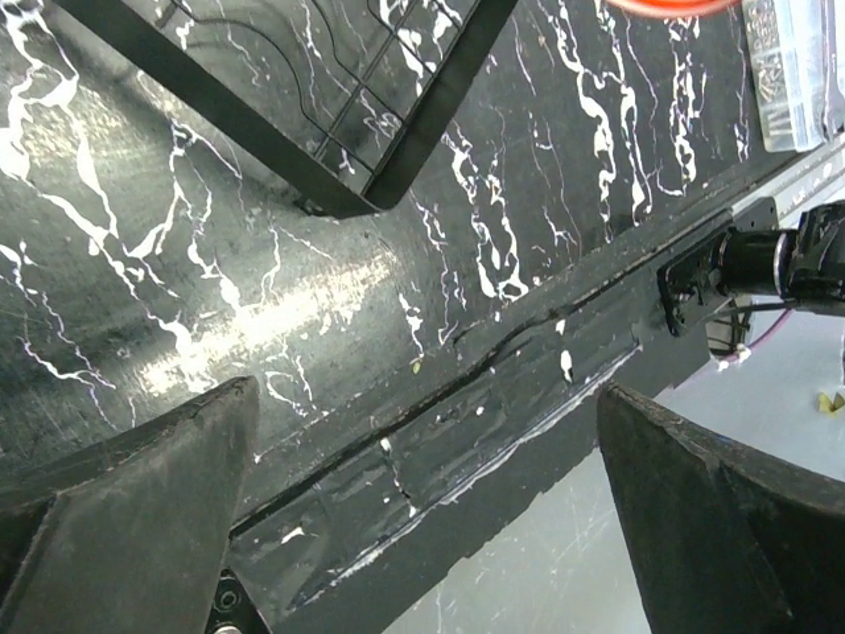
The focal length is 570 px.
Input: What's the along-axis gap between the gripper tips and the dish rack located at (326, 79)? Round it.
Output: I'd say 23 cm.
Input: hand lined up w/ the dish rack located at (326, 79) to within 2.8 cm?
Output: No.
